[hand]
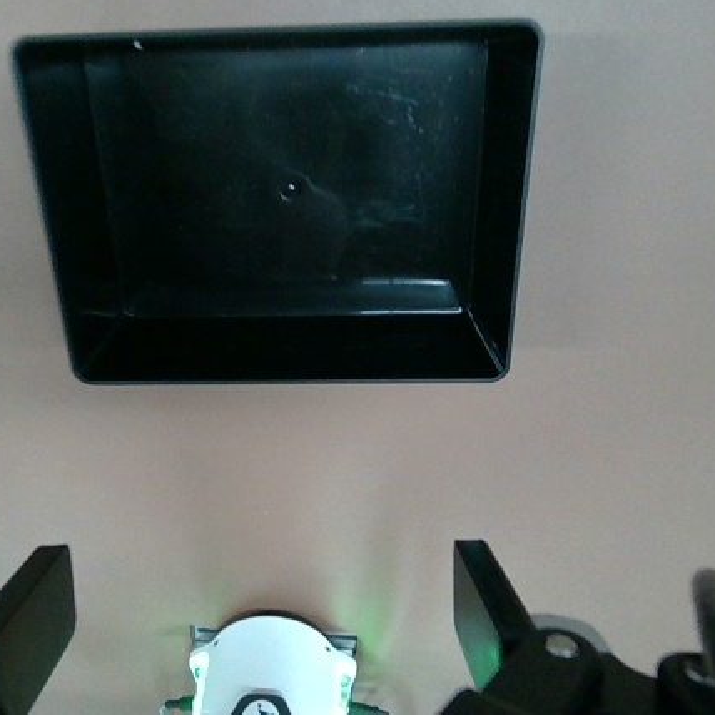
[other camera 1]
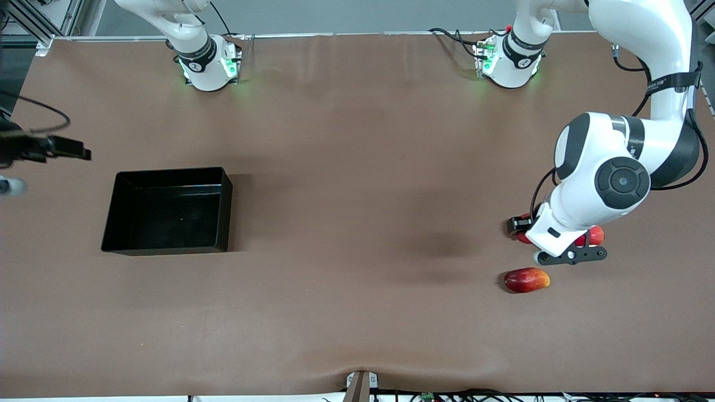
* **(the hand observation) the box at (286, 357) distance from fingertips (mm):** 344
